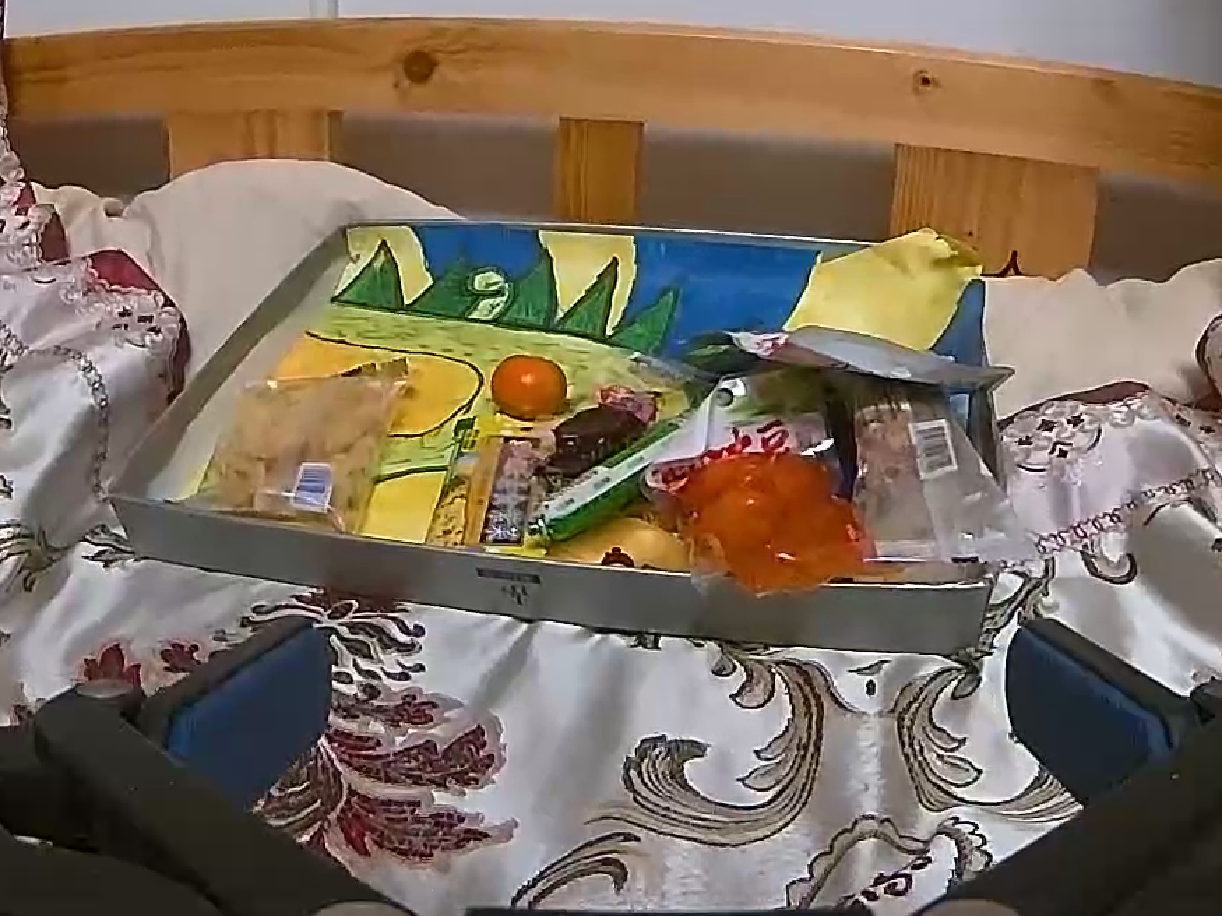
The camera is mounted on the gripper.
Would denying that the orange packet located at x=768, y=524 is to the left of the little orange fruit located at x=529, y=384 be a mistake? no
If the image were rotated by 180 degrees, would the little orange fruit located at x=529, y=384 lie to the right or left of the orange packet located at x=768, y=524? right
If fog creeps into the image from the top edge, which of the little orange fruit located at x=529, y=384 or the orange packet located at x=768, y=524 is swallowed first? the little orange fruit
